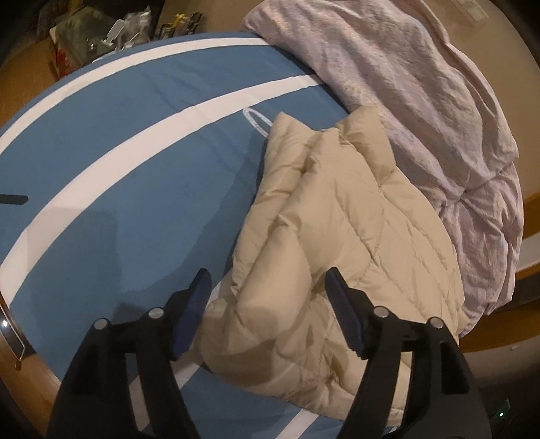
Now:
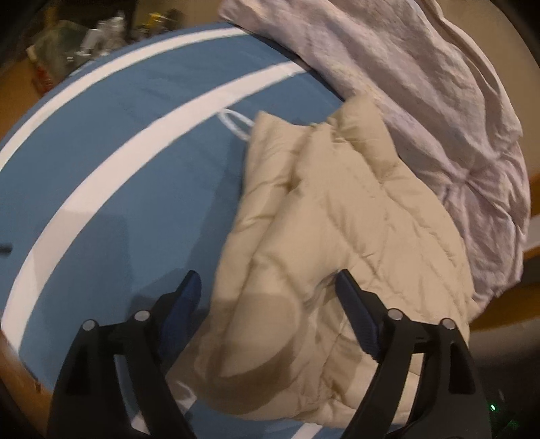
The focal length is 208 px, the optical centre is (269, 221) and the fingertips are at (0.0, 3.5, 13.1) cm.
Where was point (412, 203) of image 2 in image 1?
[406, 206]
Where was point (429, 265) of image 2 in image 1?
[422, 262]
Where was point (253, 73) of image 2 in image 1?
[273, 81]
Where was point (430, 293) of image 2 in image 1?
[423, 290]
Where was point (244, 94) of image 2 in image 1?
[264, 97]
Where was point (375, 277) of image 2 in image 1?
[372, 261]
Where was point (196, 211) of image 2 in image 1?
[218, 188]
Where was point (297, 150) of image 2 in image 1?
[310, 145]
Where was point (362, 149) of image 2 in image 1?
[364, 153]
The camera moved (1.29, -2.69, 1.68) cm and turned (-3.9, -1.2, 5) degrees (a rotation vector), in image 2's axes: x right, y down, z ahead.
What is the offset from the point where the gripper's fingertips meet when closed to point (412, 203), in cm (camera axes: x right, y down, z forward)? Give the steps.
Same point in image 1: (406, 206)
Lens distortion: too large to triangulate
Depth by eye ≈ 18.4 cm
Right of the camera ≈ 15.4 cm
Down from the camera ≈ -1.9 cm
Offset = (right, down, depth) − fingertips = (15.4, -1.9, 18.4) − (0.0, 3.5, 13.1) = (15.4, -5.4, 5.3) cm
Between the fingers? no
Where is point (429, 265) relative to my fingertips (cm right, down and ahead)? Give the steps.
Same point in image 1: (422, 262)
Lens distortion: too large to triangulate
Depth by eye ≈ 16.8 cm
Right of the camera ≈ 17.0 cm
Down from the camera ≈ 4.7 cm
Offset = (right, down, depth) − fingertips = (17.0, 4.7, 16.8) − (0.0, 3.5, 13.1) = (17.0, 1.2, 3.7) cm
Between the fingers? no
